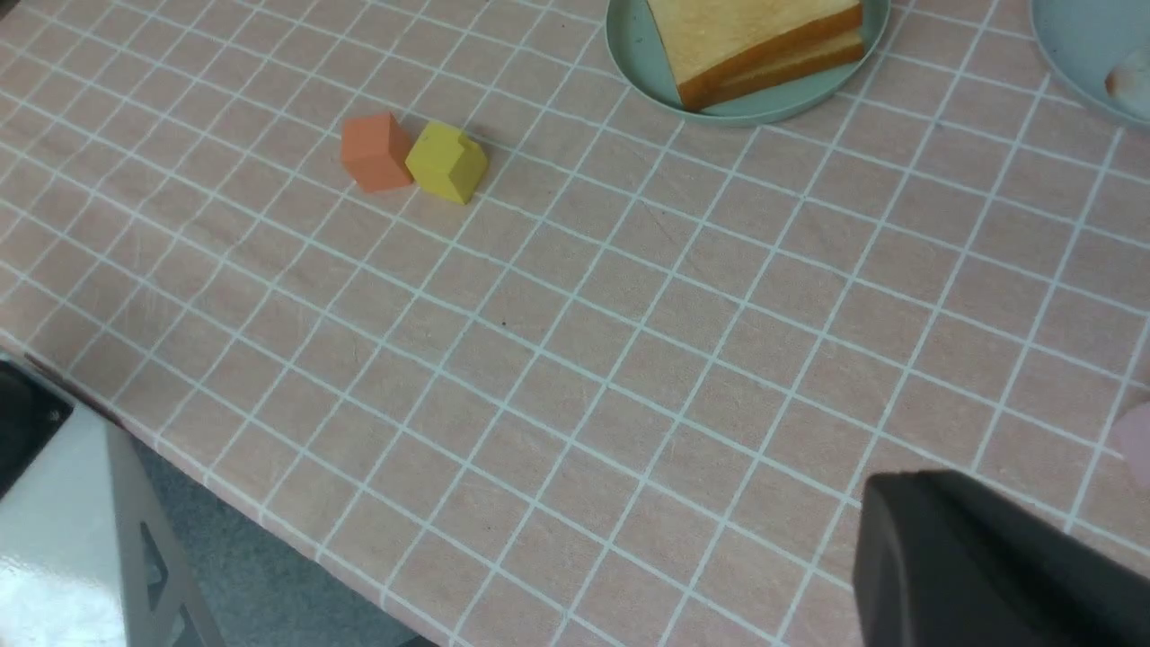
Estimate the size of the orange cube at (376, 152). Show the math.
Physical size: about 5.0 cm
Edges: (370, 116), (383, 190)
Apparent size = sqrt((383 - 370)^2 + (190 - 116)^2) = 75 px
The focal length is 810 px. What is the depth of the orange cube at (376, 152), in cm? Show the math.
Depth = focal length * physical size / apparent size = 810 * 5.0 / 75 = 54.0 cm
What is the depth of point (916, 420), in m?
0.428
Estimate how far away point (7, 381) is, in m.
0.512
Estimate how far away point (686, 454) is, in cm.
44.4
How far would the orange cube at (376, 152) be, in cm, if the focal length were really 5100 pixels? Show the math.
Depth = focal length * physical size / apparent size = 5100 * 5.0 / 75 = 340.0 cm
